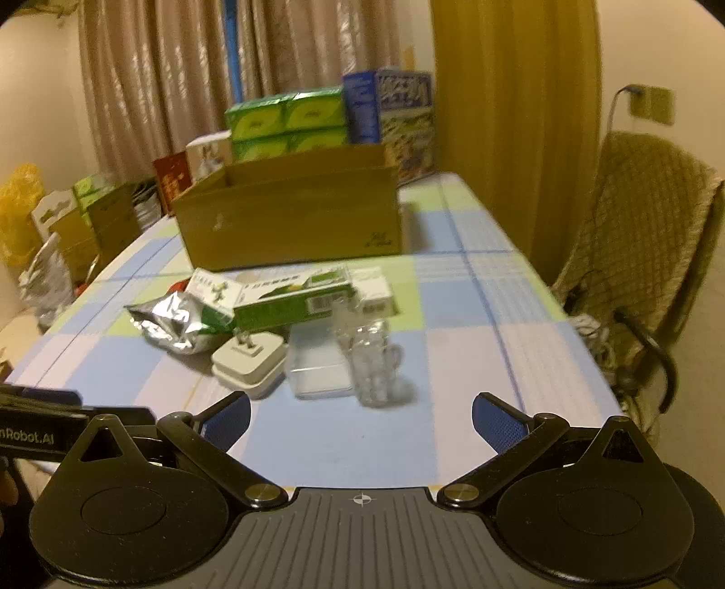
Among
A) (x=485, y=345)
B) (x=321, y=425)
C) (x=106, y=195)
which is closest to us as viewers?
(x=321, y=425)

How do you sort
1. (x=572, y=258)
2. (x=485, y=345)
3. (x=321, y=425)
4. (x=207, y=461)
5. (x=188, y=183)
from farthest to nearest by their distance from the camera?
(x=572, y=258) → (x=188, y=183) → (x=485, y=345) → (x=321, y=425) → (x=207, y=461)

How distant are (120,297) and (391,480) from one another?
0.538 metres

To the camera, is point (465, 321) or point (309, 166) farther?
point (309, 166)

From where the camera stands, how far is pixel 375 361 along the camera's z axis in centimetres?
24.5

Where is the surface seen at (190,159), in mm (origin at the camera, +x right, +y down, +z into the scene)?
(-427, -385, 710)

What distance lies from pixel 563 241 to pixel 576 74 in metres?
0.554

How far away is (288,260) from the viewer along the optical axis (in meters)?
0.506

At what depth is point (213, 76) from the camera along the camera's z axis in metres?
1.305

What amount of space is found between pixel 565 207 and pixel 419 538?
1.119 m

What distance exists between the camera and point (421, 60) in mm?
818

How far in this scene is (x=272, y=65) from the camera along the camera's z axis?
1.321 metres

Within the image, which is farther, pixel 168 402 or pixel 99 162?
pixel 99 162

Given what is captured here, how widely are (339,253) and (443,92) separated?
58.8 centimetres

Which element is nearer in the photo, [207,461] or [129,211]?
[207,461]

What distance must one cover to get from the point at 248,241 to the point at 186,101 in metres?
1.527

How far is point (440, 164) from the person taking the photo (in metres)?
0.844

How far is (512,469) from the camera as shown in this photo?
0.202 ft

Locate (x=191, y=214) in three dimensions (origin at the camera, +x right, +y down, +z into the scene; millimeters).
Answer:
(-258, -149, 457)

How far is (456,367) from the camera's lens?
0.983 feet

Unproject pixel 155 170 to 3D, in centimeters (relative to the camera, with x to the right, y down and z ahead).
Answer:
(-52.8, -36.7, 70.0)

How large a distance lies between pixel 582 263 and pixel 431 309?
0.740m

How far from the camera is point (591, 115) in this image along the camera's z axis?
690 mm
